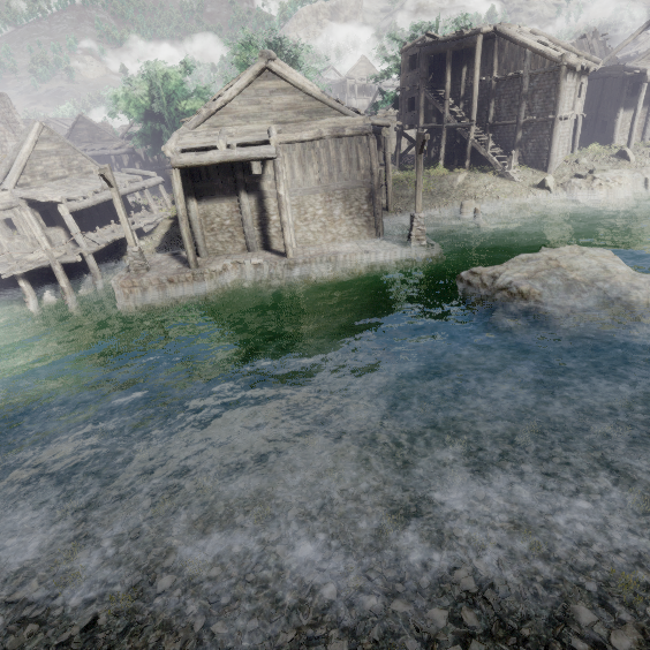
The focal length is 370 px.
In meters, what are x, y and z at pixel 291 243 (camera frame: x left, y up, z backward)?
(1.63, 3.96, -18.27)

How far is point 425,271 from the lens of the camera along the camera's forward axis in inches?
696

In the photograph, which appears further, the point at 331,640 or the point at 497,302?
the point at 497,302

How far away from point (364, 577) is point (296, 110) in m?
18.9

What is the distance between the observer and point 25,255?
20684 millimetres

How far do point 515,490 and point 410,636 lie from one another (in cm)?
316

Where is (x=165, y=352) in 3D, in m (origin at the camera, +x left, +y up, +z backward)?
(5.94, -1.03, -14.06)

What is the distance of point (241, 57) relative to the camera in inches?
1292

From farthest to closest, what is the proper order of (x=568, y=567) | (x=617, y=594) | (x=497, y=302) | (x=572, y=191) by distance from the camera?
1. (x=572, y=191)
2. (x=497, y=302)
3. (x=568, y=567)
4. (x=617, y=594)

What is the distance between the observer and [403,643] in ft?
14.0

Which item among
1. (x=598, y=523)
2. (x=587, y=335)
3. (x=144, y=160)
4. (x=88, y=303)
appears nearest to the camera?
(x=598, y=523)

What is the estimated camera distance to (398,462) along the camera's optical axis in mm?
7411

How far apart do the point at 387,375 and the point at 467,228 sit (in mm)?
14694

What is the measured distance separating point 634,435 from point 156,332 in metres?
16.0

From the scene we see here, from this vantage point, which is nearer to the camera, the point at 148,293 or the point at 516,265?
the point at 516,265

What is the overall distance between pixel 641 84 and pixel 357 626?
37.8 m

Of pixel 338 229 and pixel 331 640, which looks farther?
pixel 338 229

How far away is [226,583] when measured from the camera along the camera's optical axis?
17.8 ft

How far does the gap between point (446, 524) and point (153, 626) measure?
4.44 m

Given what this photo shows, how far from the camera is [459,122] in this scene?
29843 mm

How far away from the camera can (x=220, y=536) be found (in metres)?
6.34

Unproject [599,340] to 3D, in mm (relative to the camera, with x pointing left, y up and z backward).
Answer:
(-8301, -479, -10752)

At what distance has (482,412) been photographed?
857 centimetres
